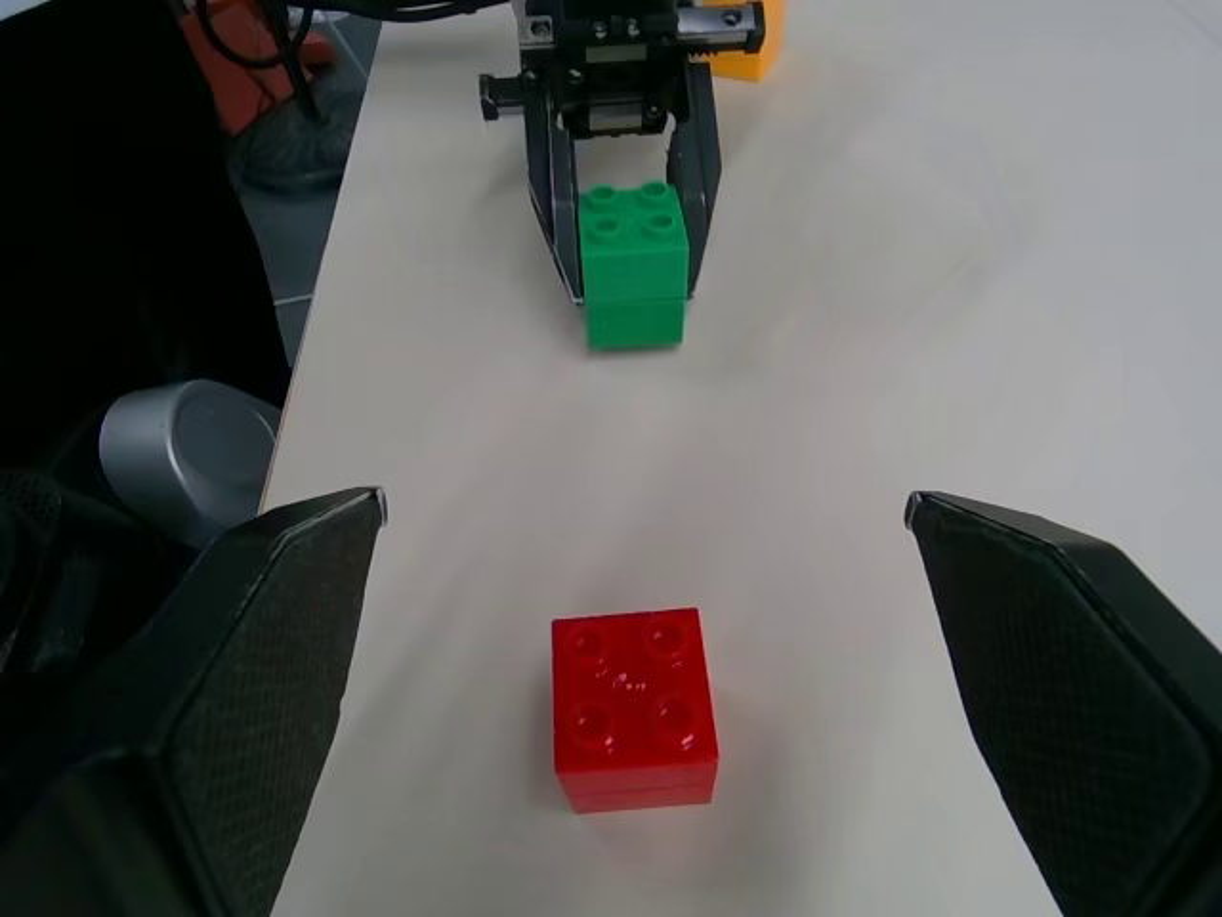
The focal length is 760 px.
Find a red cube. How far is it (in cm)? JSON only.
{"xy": [634, 736], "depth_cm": 13.6}
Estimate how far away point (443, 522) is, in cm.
20.8
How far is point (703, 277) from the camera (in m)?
0.259
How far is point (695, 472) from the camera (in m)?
0.210
